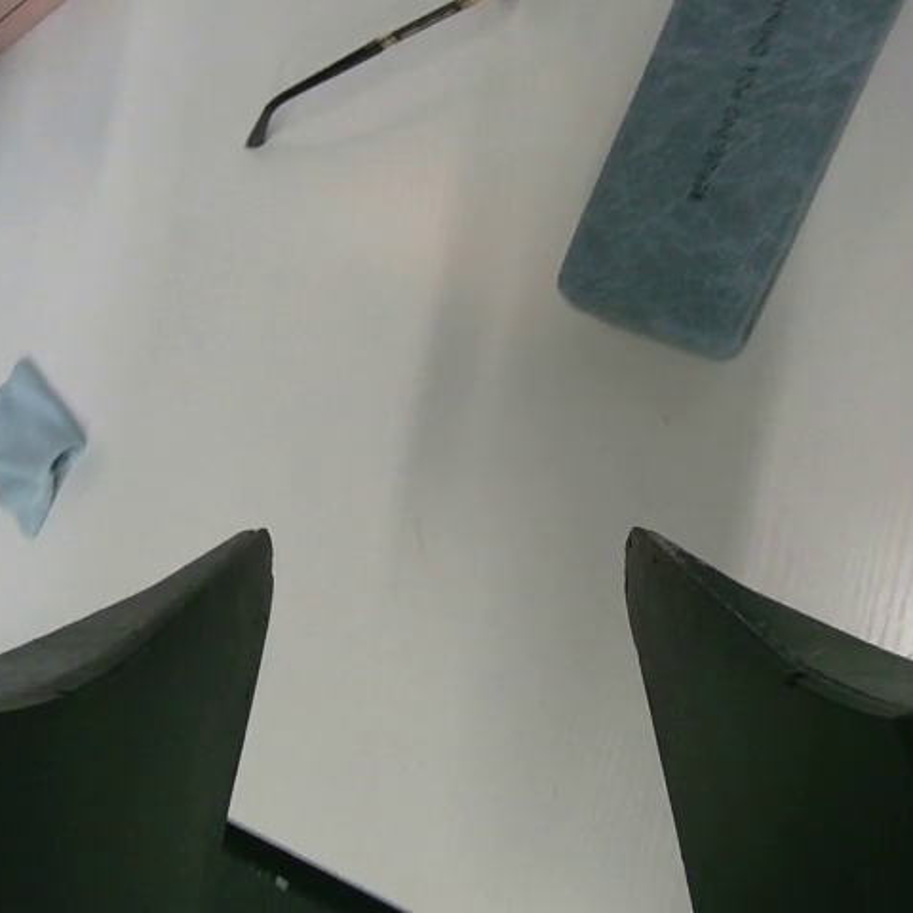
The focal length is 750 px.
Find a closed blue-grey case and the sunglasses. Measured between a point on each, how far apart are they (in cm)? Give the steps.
Closed blue-grey case: pixel (729, 172), depth ≈ 23.9 cm
Sunglasses: pixel (364, 54), depth ≈ 31.0 cm
Offset across the image ≈ 14.8 cm
Depth offset = 31.0 - 23.9 = 7.1 cm
Straight-line distance = √(offset across the image² + depth offset²) = √(14.8² + 7.1²) = 16.4 cm
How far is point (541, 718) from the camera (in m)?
0.296
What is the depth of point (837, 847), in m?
0.068
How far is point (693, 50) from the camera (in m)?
0.245
